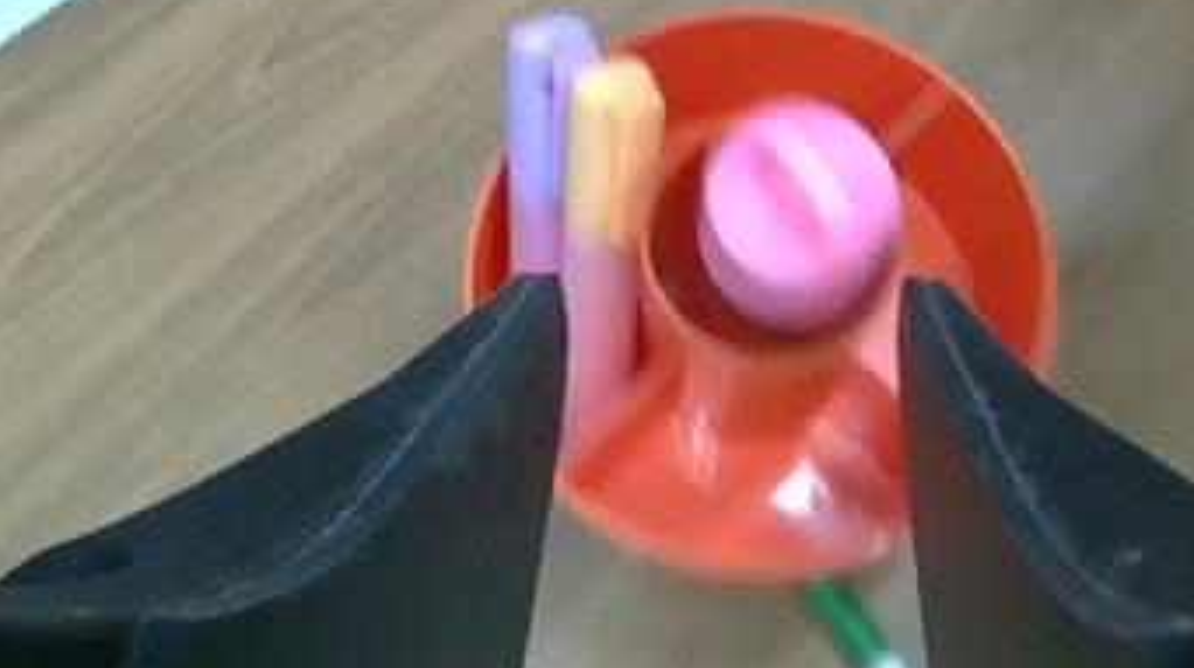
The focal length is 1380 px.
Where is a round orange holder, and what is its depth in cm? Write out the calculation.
Location: (751, 452)
Edges: (787, 578), (850, 22)
Size in pixels = sqrt((850 - 787)**2 + (578 - 22)**2) = 560 px
Physical size ~ 14.7 cm
Distance from the camera = focal length * physical size / size in pixels = 1380 * 14.7 / 560 = 36.2 cm
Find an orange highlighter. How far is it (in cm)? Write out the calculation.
Location: (618, 110)
Edges: (600, 433), (620, 56)
Size in pixels = sqrt((620 - 600)**2 + (433 - 56)**2) = 378 px
Physical size ~ 9.5 cm
Distance from the camera = focal length * physical size / size in pixels = 1380 * 9.5 / 378 = 34.7 cm
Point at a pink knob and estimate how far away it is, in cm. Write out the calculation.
Location: (796, 190)
Edges: (721, 288), (872, 137)
Size in pixels = sqrt((872 - 721)**2 + (288 - 137)**2) = 214 px
Physical size ~ 4.7 cm
Distance from the camera = focal length * physical size / size in pixels = 1380 * 4.7 / 214 = 30.3 cm
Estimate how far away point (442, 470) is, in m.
0.10
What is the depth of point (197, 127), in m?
0.45
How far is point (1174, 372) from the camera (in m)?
0.45
